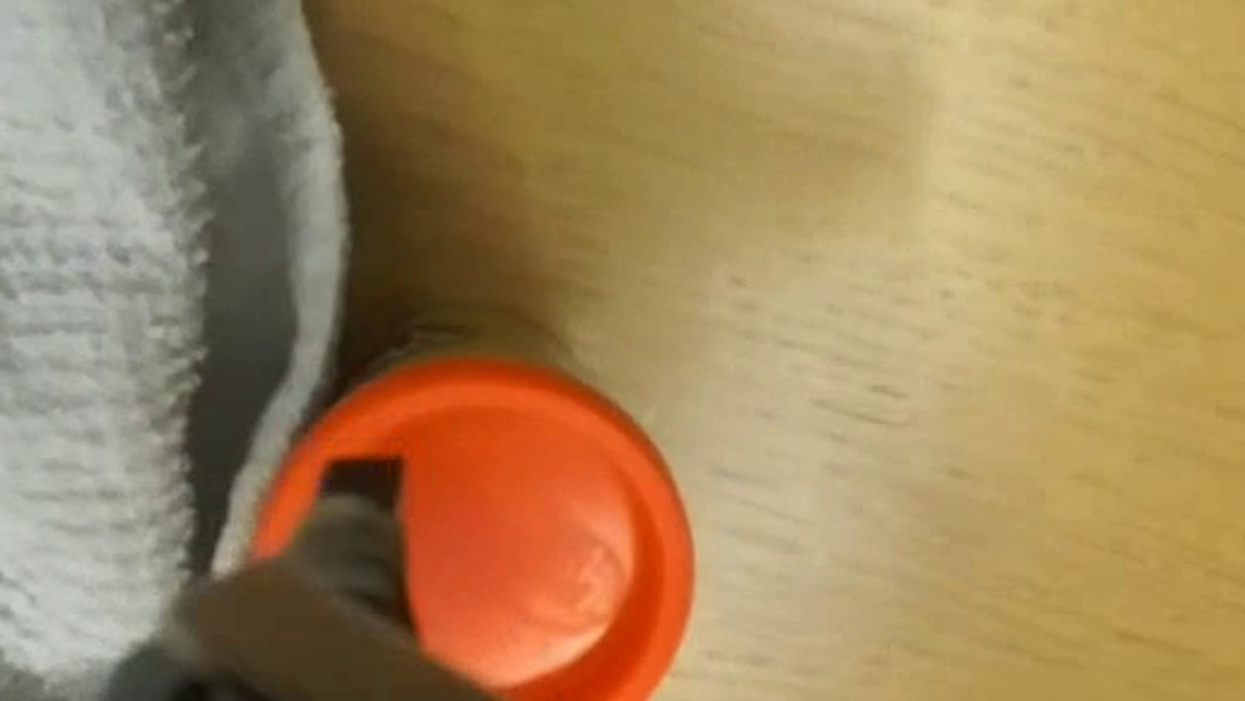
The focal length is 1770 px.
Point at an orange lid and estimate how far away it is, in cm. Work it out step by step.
Pixel: (545, 531)
Endpoints: (322, 420), (685, 625)
Size in the image = √((685 - 322)² + (625 - 420)²) = 417 px
Actual size ≈ 4.8 cm
Distance from the camera = focal length × actual size / size in the image = 1770 × 4.8 / 417 = 20.4 cm
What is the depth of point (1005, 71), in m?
0.250
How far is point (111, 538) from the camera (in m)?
0.228
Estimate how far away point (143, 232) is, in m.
0.218
